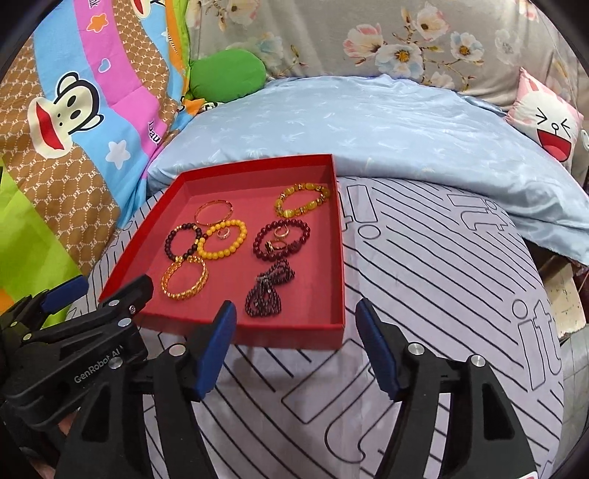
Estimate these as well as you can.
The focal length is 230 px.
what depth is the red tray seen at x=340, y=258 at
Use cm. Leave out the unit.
17.7

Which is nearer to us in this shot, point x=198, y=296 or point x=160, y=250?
point x=198, y=296

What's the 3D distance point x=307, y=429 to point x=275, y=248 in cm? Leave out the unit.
17.6

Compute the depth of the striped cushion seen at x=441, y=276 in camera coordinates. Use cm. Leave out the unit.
19.5

